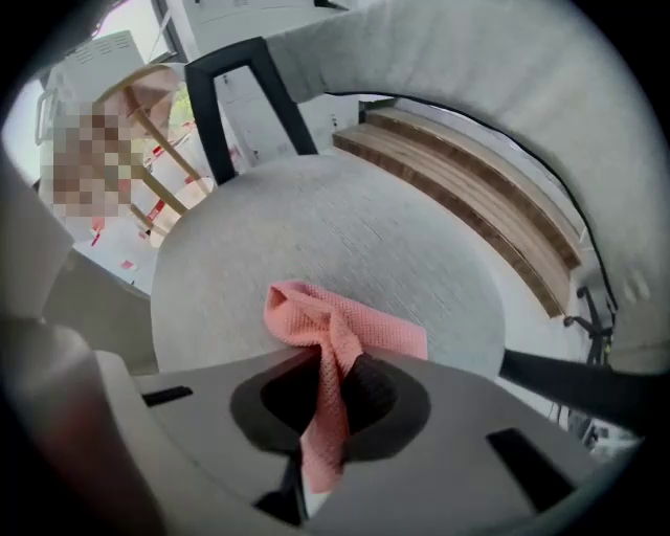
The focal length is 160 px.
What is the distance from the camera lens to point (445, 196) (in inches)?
25.44

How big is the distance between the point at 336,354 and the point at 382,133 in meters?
1.300

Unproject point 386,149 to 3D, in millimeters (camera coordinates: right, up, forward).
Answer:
(307, 687, 786)

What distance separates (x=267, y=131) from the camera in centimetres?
69.8

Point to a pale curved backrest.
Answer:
(471,84)

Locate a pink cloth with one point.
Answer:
(335, 330)

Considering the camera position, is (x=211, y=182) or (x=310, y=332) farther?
(x=211, y=182)

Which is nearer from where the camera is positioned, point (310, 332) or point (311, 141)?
point (310, 332)

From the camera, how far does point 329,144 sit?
1000 mm

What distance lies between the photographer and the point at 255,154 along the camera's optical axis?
0.755m

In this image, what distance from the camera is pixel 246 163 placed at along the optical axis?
2.558ft

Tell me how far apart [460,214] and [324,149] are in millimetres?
988

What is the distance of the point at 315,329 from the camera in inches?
4.07

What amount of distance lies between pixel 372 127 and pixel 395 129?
0.609 ft

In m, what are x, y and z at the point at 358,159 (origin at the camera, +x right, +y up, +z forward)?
(0.153, 0.686, 0.909)

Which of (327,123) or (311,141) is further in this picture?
(327,123)

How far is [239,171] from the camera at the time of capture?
2.754 feet

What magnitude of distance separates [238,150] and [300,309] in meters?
1.143

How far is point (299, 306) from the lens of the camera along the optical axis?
10.6 centimetres
